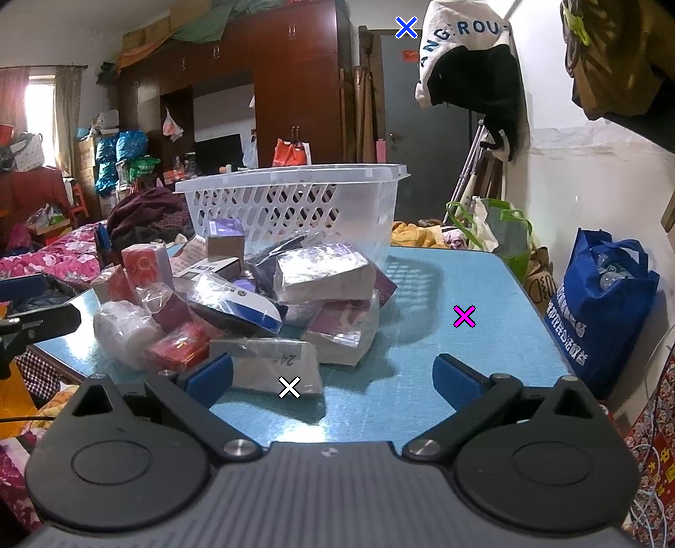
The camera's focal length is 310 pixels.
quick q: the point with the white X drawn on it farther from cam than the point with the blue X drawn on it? no
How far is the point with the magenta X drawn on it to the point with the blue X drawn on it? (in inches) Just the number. 123.2
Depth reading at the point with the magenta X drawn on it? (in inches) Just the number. 10.7
